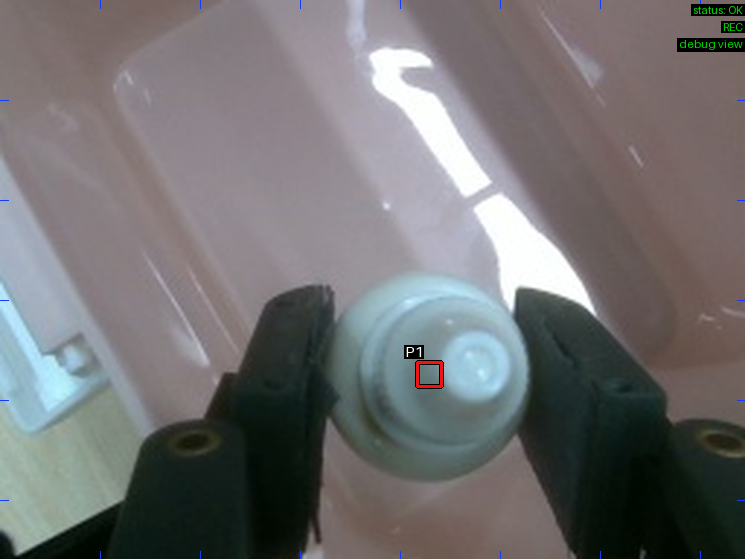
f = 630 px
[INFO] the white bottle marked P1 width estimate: 27 millimeters
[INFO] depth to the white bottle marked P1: 81 millimeters
